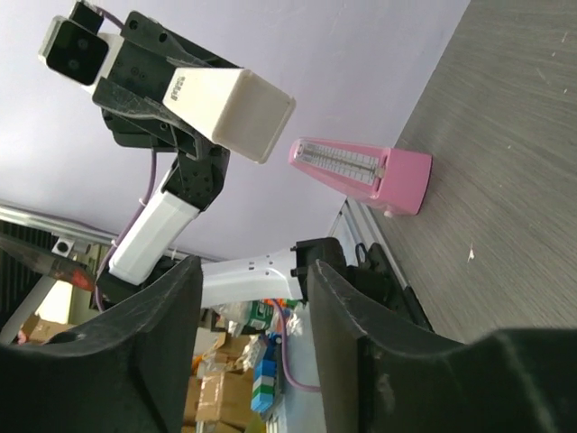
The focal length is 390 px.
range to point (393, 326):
8.1 centimetres
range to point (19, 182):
80.9 centimetres
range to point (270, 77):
73.0 centimetres
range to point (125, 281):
53.0 centimetres
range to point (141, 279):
53.4 centimetres
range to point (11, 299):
373.9 centimetres
